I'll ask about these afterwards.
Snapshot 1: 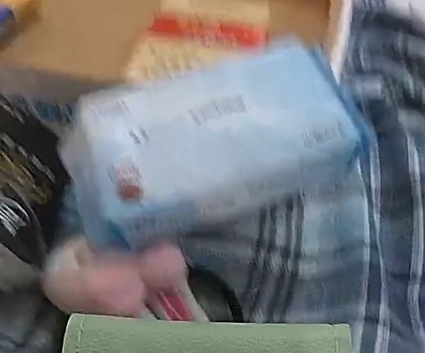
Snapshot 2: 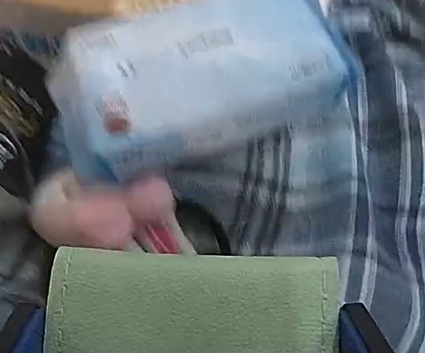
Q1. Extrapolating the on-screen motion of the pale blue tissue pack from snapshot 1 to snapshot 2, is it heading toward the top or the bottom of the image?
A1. the top

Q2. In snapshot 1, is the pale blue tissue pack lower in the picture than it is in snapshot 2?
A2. yes

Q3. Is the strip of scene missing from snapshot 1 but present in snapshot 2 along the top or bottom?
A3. bottom

